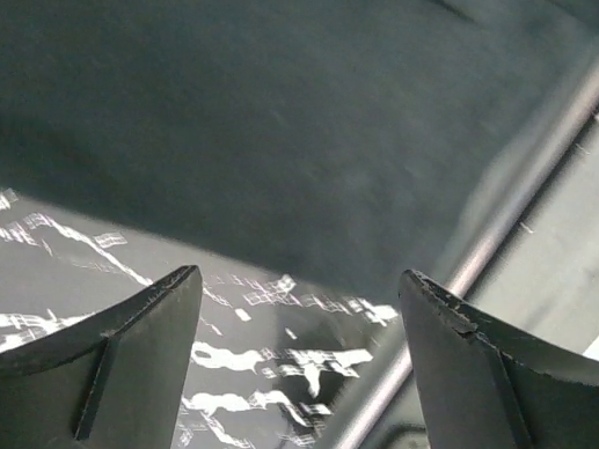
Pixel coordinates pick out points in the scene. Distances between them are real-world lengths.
distance pixel (417, 1) to pixel (497, 183) ... 9.6 cm
pixel (407, 162) camera range ... 19.5 cm
pixel (417, 1) distance from lens ... 16.1 cm
depth at pixel (148, 294) ... 11.8 cm
pixel (217, 116) camera depth ... 16.7 cm
lens-to-pixel (497, 183) distance ... 21.4 cm
lens-to-pixel (194, 228) distance ... 18.9 cm
pixel (58, 176) observed depth ... 16.5 cm
